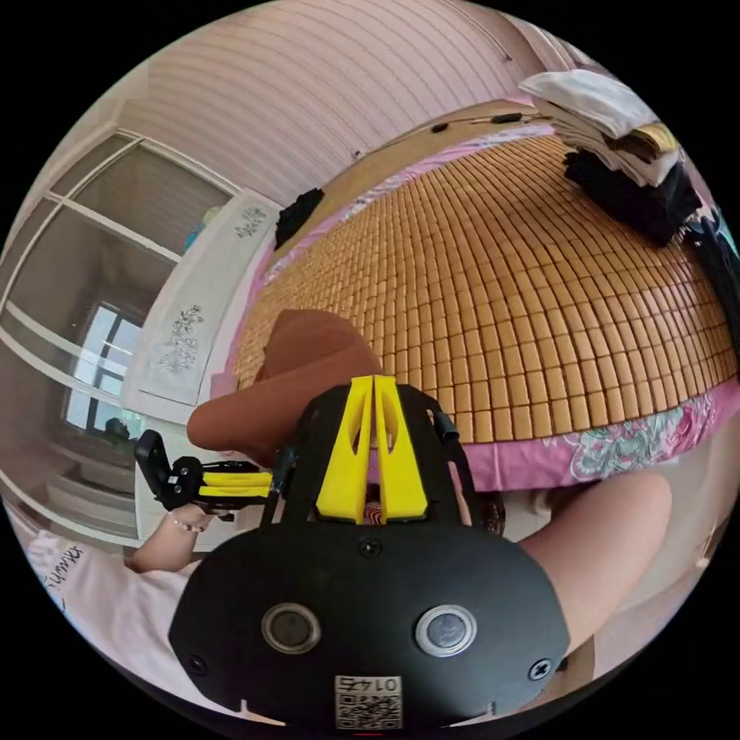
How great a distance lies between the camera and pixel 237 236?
3.813 ft

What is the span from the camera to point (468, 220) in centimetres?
34.6

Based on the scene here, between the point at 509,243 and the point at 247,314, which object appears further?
the point at 247,314

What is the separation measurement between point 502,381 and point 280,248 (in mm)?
1481

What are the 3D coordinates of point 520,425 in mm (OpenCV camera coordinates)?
(167, 54, 207)

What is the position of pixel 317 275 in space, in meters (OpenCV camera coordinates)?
(-0.181, -0.335, 0.652)

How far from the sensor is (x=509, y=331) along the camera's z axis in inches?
9.63

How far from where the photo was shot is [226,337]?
3.598 ft

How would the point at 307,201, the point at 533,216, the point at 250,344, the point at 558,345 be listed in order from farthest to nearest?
the point at 307,201 → the point at 250,344 → the point at 533,216 → the point at 558,345

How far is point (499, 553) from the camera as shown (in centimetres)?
3.9

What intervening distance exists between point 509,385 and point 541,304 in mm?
120

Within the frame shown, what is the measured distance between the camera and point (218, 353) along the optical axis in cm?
105.4

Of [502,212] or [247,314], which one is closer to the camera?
[502,212]

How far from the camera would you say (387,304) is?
1.327 feet

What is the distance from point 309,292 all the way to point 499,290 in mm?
557

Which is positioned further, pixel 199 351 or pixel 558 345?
pixel 199 351

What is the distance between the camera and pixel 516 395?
0.220 meters

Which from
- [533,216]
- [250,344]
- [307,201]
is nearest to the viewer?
[533,216]

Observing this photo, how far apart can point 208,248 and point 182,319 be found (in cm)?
52.5

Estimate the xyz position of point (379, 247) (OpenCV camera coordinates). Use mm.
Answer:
(18, -334, 497)

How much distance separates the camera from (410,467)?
7.0 cm

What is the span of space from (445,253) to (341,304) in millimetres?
270

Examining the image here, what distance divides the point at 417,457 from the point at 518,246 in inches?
14.73
